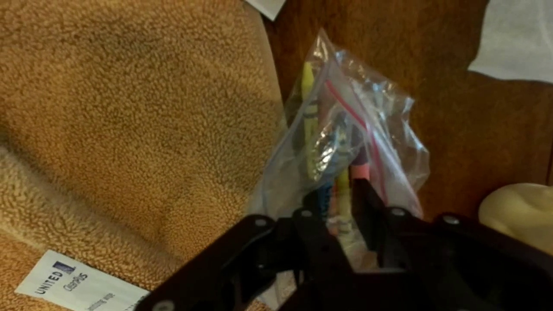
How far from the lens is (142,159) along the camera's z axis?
0.546 feet

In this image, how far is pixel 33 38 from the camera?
140mm

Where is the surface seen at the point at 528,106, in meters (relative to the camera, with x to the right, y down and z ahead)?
(0.148, -0.031, 0.188)

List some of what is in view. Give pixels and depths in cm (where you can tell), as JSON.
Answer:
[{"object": "clear plastic bag", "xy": [359, 104]}, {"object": "orange towel", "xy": [129, 108], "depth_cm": 15.6}]

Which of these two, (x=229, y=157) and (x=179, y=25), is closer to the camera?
(x=179, y=25)

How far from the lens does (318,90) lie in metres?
0.16

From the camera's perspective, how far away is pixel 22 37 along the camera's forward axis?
13.9 cm

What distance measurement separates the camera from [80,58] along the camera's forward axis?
0.14 metres

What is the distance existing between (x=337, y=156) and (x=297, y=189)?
0.03 m

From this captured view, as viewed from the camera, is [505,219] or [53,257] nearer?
[53,257]

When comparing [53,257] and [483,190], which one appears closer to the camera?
[53,257]

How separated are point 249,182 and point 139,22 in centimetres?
9.5

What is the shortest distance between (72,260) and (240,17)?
0.465 ft

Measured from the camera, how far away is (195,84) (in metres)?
0.15

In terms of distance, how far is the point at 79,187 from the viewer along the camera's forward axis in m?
0.17

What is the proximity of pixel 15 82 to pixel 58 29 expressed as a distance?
0.03m

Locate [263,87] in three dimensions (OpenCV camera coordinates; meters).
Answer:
(-0.008, -0.036, 0.160)

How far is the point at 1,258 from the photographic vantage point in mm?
176
